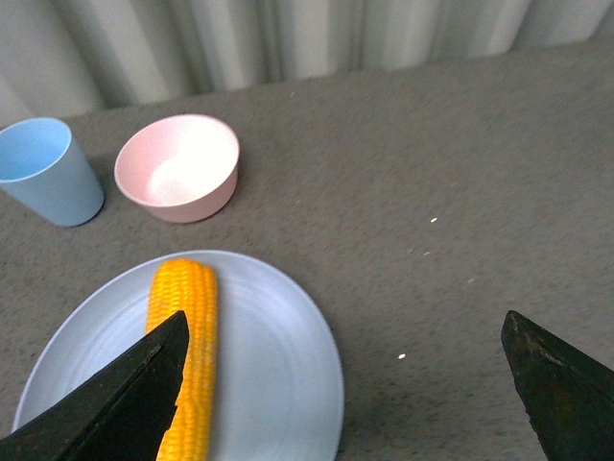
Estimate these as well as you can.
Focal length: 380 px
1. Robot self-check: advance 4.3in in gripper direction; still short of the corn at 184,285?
yes
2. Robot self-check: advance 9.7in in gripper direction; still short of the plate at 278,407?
no
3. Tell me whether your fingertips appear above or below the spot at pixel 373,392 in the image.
above
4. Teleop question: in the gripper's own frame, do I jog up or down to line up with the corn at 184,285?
down
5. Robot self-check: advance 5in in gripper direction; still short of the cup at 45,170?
yes
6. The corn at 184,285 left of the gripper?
yes
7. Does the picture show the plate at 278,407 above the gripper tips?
no
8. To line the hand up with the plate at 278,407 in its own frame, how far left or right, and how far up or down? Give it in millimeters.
29mm left, then 176mm down
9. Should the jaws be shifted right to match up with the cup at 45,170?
no
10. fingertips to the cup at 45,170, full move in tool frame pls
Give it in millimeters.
225mm left, then 40mm down, then 220mm forward
